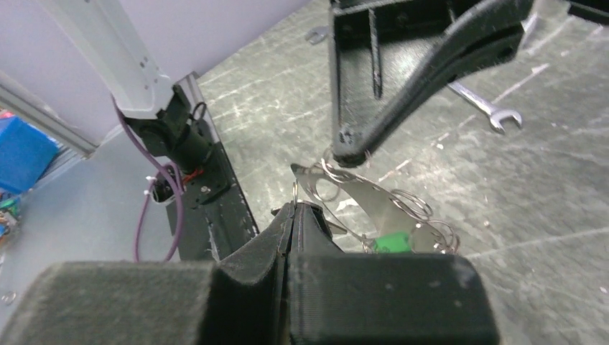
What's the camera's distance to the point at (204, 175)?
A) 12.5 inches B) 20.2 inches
B)
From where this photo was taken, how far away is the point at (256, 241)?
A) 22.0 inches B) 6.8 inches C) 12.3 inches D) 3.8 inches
D)
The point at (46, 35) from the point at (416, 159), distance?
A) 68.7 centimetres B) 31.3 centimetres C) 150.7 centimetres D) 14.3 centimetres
A)
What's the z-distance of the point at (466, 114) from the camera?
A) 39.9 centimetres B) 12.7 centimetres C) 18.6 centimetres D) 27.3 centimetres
A)
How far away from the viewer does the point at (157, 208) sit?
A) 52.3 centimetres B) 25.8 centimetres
A)
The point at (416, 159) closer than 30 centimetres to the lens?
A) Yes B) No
B)
